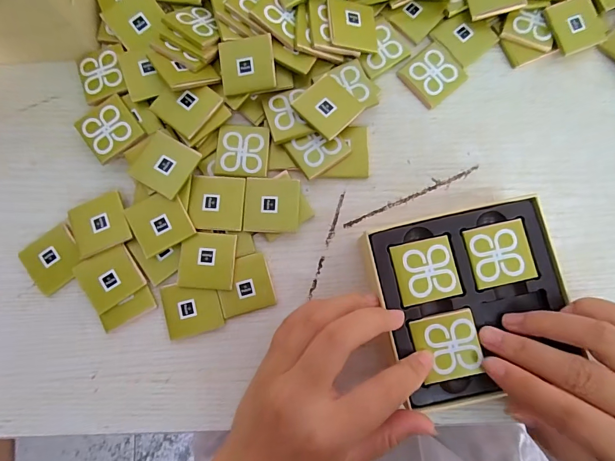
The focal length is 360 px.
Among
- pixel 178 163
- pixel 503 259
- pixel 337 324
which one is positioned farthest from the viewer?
pixel 178 163

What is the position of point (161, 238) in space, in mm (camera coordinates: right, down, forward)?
(-95, 5, 234)

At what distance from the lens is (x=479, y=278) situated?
0.21 meters

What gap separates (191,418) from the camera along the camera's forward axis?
9.12 inches

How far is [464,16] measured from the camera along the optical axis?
0.26 meters

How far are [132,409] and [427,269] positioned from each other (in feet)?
0.68

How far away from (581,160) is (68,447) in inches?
46.02

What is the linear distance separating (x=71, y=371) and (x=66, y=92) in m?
0.20

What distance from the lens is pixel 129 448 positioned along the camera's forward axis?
901 mm

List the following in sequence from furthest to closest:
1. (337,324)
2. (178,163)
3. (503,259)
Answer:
(178,163) → (503,259) → (337,324)

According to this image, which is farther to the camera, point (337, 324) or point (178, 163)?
point (178, 163)

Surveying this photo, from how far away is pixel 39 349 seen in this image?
0.24 metres

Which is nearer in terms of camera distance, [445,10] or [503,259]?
[503,259]

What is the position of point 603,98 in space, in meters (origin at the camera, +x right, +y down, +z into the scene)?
(0.211, -0.095, 0.258)

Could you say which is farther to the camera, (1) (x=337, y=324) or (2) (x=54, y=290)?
(2) (x=54, y=290)

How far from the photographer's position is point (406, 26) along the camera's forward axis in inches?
10.27

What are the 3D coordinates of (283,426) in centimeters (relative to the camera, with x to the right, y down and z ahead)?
(-1.2, 9.5, 17.5)

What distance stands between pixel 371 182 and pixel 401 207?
2.7 cm

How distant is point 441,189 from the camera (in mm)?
251

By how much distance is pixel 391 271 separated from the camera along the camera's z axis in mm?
212

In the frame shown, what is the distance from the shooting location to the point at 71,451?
35.11 inches

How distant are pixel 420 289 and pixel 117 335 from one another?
0.641 ft

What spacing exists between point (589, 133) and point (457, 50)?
0.358ft
